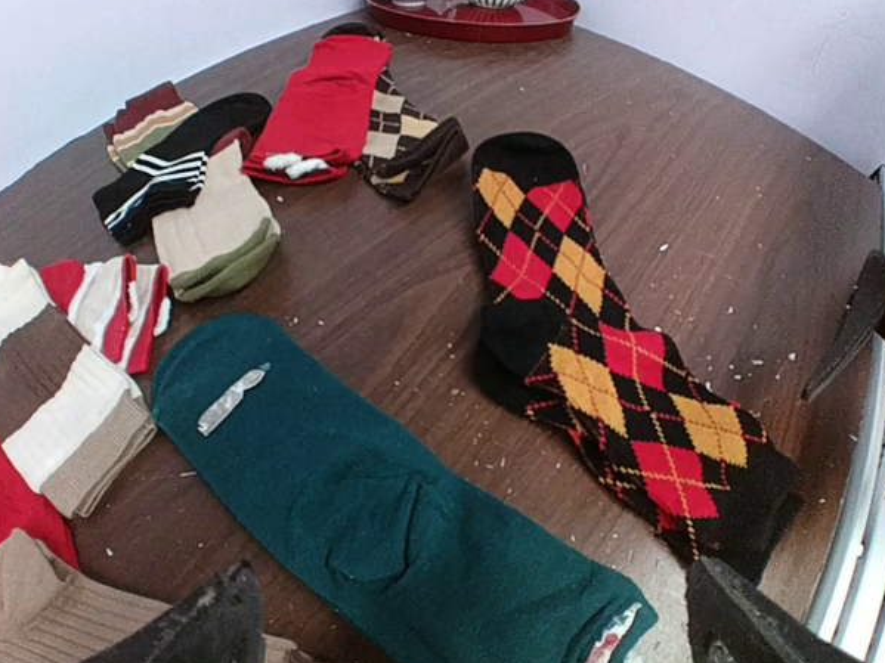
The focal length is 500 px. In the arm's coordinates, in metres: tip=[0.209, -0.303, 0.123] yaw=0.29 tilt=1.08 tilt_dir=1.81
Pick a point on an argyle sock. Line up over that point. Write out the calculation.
Argyle sock: at (566, 356)
Where the gripper would land: (455, 626)
Error right in the image ≈ 0.054 m
Error up in the image ≈ 0.130 m
Image right, in the arm's axes = (cos(yaw), sin(yaw)) = (cos(0.29), sin(0.29)) = (0.958, 0.286)
Image up, in the arm's axes = (-sin(yaw), cos(yaw)) = (-0.286, 0.958)
Move = error right × image right + error up × image up = 0.054 × (0.958, 0.286) + 0.130 × (-0.286, 0.958) = (0.015, 0.140) m
Goal = tip + move = (0.209, -0.303) + (0.015, 0.140) = (0.224, -0.163) m
Distance to move = √(0.015² + 0.140²) = 0.141 m
Lined up to begin with (within 0.02 m)? 0.141 ≥ 0.02, so no
